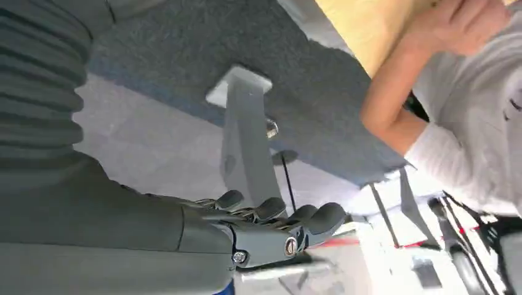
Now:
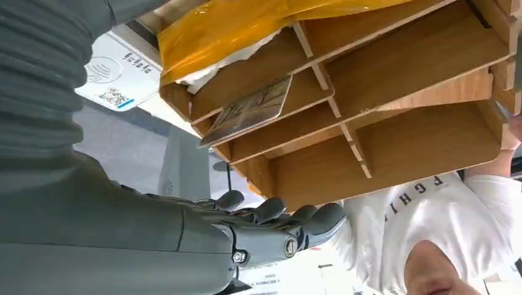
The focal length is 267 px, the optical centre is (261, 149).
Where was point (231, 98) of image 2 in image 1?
out of view
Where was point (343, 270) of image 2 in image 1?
[457, 187]
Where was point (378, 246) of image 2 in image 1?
[501, 149]
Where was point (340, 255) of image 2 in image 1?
[449, 168]
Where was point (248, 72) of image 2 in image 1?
out of view
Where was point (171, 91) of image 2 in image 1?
out of view
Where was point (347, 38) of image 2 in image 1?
out of view
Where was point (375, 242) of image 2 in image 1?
[496, 145]
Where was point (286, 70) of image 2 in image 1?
out of view
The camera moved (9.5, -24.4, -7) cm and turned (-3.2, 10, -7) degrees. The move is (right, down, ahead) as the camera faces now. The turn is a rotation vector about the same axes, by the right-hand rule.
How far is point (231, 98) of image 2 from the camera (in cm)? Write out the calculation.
In image 1: out of view, so can't triangulate
Estimated depth: about 18.3 cm
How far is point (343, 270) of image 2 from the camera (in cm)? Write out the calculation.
In image 1: (457, 187)
Lens distortion: small
Corrected for the turn = (457, 187) rotated by (3.2, -10, 7) degrees = (387, 187)
Parallax in y = 187 - 270 = -83 px
Pixels from centre = 187 - 149 = 38 px
Depth = (focal length * move down - pixels from centre * move ahead) / parallax = (267 * (-24.4) - 38 * (-7)) / (-83) = (-6514.8 - (-266)) / (-83) = -6248.8 / (-83) = 75.3 cm
